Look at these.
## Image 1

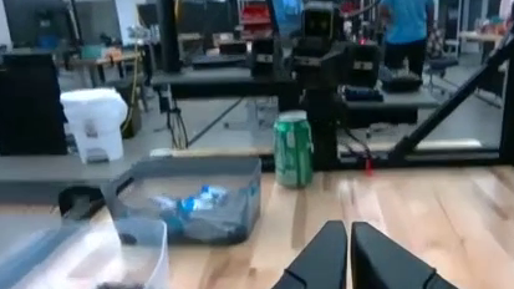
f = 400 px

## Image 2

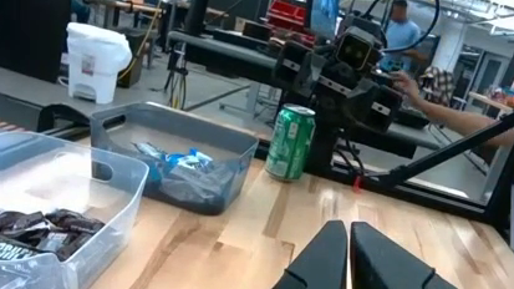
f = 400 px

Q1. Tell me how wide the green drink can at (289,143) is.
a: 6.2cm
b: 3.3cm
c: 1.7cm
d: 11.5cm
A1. a

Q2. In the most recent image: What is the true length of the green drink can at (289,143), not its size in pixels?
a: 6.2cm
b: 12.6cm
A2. b

